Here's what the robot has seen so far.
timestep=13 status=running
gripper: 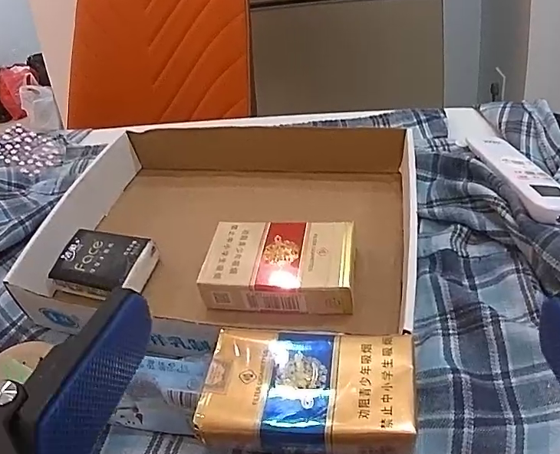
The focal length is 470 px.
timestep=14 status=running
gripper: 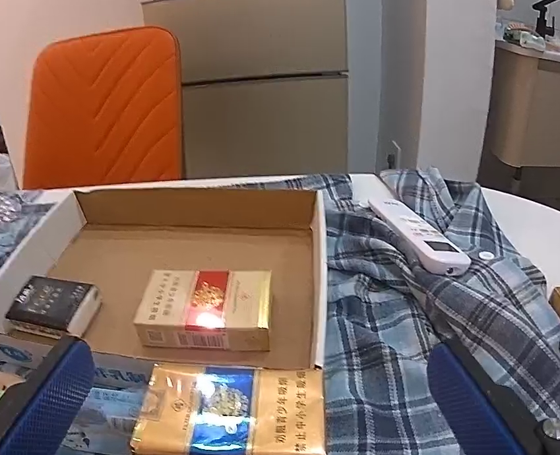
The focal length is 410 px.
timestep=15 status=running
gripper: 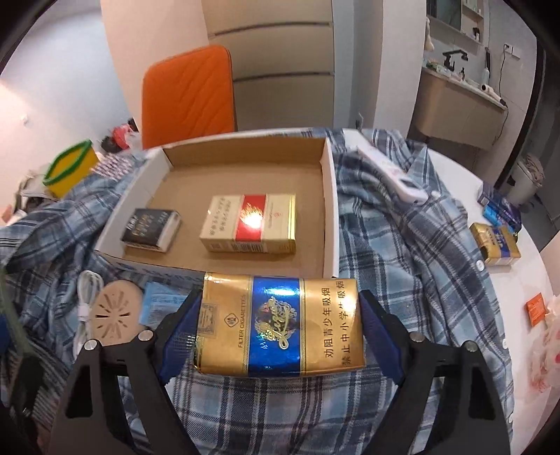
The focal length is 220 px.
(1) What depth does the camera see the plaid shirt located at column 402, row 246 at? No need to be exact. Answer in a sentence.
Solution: In camera coordinates, the plaid shirt located at column 402, row 246 has a depth of 0.19 metres.
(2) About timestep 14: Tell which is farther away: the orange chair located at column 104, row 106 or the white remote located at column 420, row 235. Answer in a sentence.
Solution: As for the orange chair located at column 104, row 106 and the white remote located at column 420, row 235, the farther away is the orange chair.
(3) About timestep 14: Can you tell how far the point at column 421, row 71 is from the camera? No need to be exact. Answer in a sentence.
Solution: The point at column 421, row 71 lies at roughly 1.11 metres from the camera.
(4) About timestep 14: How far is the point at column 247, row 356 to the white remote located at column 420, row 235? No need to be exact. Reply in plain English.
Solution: Straight-line distance, the point at column 247, row 356 to the white remote located at column 420, row 235: 0.16 metres.
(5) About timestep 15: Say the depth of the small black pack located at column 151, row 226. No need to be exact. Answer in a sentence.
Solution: Seen from the camera, the small black pack located at column 151, row 226 lies at a depth of 0.21 metres.
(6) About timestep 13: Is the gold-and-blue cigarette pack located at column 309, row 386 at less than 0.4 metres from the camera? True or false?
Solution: True
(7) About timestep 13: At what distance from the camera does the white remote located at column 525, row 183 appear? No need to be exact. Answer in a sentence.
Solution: The z-distance from the camera to the white remote located at column 525, row 183 is 0.28 metres.
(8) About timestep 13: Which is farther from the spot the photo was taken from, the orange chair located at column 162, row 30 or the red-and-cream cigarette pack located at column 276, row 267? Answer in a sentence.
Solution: Out of the orange chair located at column 162, row 30 and the red-and-cream cigarette pack located at column 276, row 267, the one further from the camera is the orange chair.
